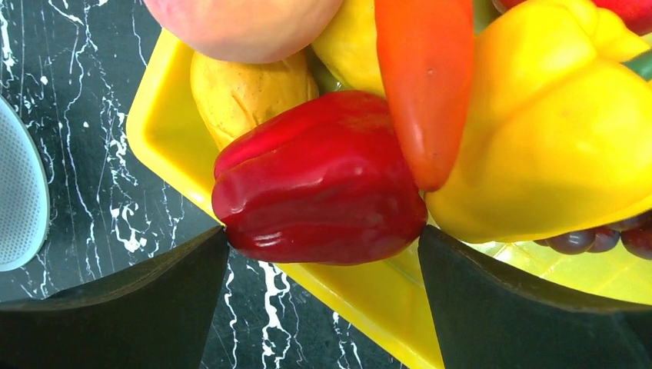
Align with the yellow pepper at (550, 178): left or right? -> Right
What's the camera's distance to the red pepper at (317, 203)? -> 4.7 in
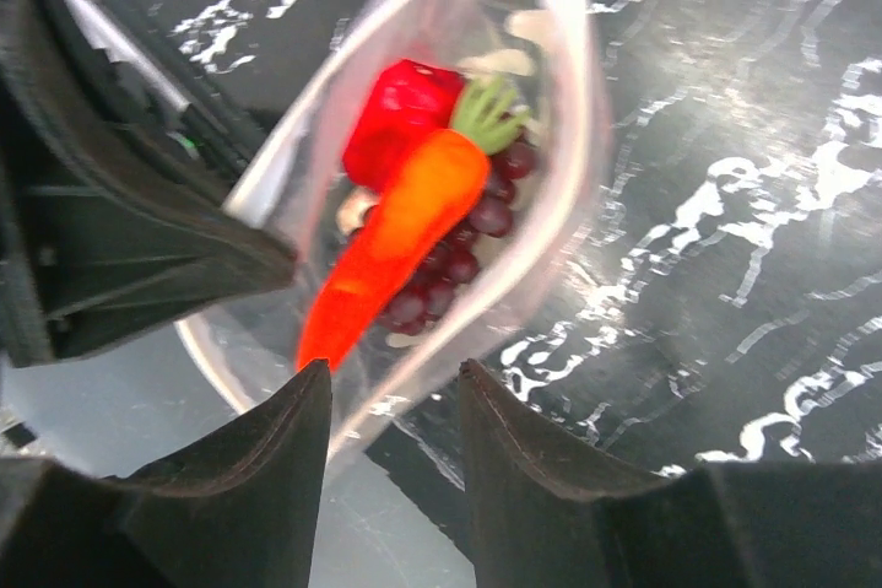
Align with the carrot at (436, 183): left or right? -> Right
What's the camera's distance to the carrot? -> 9.3 in
